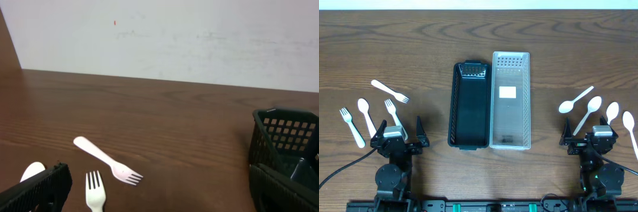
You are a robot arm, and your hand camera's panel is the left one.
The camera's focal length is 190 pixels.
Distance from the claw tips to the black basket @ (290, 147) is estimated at 33 centimetres.
